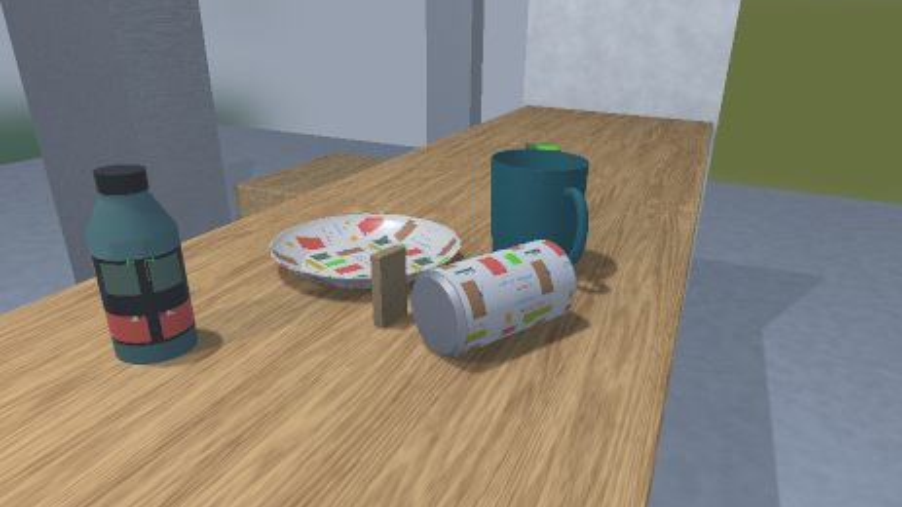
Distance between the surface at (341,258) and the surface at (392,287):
15.4 centimeters
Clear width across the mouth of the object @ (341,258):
18.2 centimeters
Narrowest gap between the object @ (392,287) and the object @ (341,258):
2.5 centimeters
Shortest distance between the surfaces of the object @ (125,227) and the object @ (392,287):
13.0 centimeters
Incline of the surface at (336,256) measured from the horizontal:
0 deg
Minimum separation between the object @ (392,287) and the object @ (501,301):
2.7 centimeters
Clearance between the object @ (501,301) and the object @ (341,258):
6.1 centimeters
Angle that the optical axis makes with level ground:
21 deg
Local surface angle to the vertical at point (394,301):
0 deg
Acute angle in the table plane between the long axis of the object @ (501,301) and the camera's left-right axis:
37 deg
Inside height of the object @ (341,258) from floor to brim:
2.1 centimeters
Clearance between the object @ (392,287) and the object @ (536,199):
12.3 centimeters
